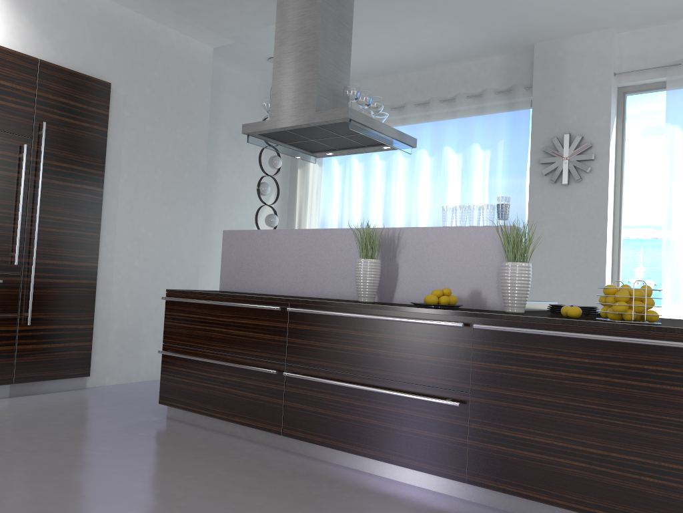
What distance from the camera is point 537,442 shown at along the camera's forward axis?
2.47 m

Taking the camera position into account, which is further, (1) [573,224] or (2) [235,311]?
(1) [573,224]

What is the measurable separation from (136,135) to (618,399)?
14.2 ft

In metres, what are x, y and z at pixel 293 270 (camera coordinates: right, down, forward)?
(-0.32, 0.09, 3.94)

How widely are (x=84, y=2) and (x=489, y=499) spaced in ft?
15.2

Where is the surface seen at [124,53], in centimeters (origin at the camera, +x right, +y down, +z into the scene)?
(-185, -173, 504)

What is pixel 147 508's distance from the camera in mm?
2396

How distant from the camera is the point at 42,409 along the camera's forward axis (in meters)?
4.00

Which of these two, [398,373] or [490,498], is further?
[398,373]

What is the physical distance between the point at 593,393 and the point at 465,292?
978 millimetres

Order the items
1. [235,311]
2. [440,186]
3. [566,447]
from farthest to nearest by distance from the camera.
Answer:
[440,186] > [235,311] > [566,447]

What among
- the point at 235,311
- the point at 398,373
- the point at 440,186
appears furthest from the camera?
the point at 440,186

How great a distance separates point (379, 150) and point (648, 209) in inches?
108

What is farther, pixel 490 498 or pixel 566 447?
pixel 490 498

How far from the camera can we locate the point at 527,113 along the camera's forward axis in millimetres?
6111

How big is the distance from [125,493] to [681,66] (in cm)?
554

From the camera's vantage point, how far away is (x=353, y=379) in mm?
3033

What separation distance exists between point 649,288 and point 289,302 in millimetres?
1801

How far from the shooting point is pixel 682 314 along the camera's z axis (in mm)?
5135

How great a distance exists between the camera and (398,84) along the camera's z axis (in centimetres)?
714

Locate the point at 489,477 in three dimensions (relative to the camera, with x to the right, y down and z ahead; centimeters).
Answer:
(64, 96, 258)

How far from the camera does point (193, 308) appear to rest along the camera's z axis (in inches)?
149

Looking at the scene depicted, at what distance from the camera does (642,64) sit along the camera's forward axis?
18.2 feet
